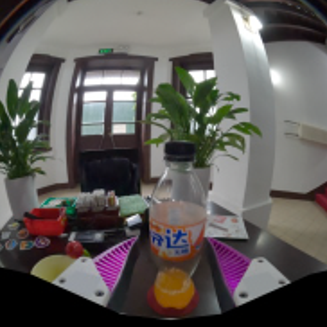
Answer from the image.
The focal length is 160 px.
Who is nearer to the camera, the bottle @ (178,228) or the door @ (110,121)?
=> bottle
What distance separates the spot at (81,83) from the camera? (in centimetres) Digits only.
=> 306.5
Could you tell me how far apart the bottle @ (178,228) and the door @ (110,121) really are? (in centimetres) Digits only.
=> 373.7
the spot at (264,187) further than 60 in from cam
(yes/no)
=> No.
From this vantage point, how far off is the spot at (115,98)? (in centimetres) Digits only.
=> 342.3
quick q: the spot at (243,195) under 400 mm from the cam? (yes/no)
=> No.
